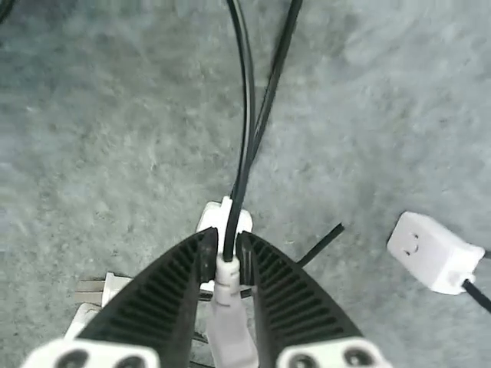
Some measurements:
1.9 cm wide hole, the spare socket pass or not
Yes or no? no
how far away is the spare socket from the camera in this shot 19.5 cm
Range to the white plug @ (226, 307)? 12.8 cm
